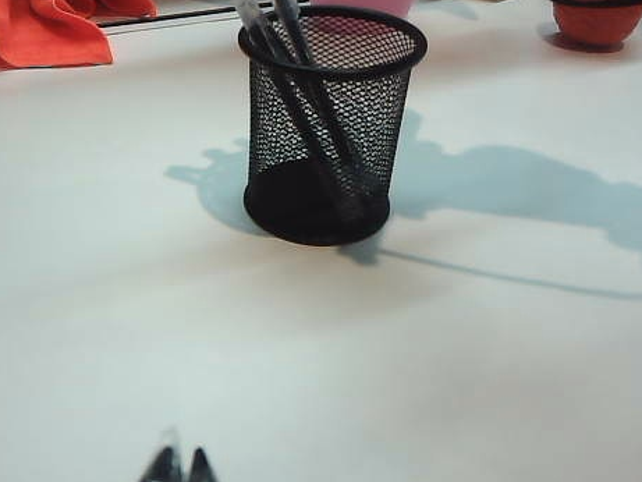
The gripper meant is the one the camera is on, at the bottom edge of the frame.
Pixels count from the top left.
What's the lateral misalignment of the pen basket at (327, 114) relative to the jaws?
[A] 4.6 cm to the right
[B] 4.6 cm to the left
A
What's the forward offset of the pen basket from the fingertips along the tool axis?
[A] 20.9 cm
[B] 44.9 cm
A
